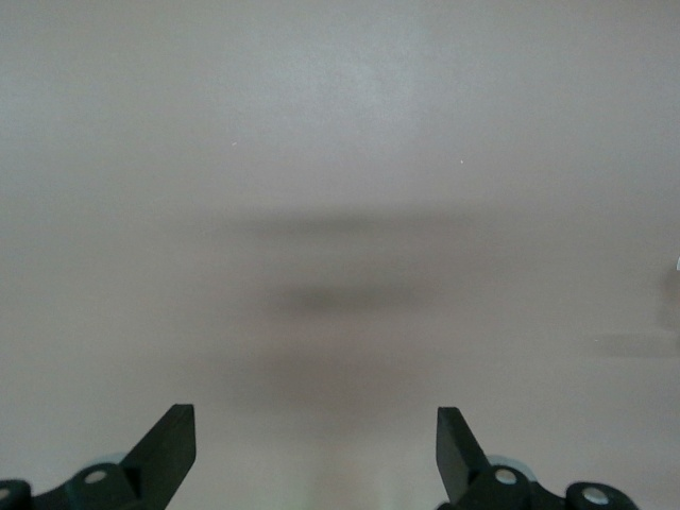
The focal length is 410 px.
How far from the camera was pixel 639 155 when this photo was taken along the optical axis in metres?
0.485

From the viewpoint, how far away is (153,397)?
59.2cm

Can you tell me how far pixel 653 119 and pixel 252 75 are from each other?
46.7 cm

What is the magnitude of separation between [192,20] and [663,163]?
22.49 inches

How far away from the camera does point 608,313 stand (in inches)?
21.37

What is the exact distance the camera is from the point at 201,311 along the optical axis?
0.554 metres

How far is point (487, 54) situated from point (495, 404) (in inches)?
17.98

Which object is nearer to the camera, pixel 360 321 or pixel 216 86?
pixel 216 86

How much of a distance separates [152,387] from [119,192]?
0.278m

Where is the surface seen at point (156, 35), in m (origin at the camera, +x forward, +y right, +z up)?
(0.460, -0.210, 0.253)

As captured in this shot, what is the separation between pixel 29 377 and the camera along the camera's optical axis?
1.927ft

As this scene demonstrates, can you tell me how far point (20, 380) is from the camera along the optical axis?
0.589 metres

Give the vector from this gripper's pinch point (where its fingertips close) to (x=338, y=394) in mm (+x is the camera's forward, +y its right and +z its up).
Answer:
(420, 3, -130)

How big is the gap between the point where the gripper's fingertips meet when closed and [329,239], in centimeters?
36.9

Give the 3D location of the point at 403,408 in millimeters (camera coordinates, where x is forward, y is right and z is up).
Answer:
(588, 86, -213)

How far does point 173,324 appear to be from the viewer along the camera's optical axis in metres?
0.560

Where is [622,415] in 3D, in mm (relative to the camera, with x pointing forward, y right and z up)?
(585, 399, -224)

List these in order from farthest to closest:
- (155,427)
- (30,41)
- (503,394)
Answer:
1. (503,394)
2. (30,41)
3. (155,427)

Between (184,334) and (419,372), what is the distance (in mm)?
328

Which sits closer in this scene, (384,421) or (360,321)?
(360,321)

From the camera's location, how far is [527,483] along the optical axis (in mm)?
100

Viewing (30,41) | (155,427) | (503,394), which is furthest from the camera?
(503,394)

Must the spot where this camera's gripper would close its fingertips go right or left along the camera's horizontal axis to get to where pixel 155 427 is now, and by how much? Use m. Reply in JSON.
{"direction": "left", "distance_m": 0.050}

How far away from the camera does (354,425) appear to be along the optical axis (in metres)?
0.598

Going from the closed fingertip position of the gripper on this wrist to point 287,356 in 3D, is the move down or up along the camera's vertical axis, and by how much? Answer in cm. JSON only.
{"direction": "down", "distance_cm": 7.2}

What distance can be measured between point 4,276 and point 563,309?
0.746 m

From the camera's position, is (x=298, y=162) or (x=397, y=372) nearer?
(x=298, y=162)
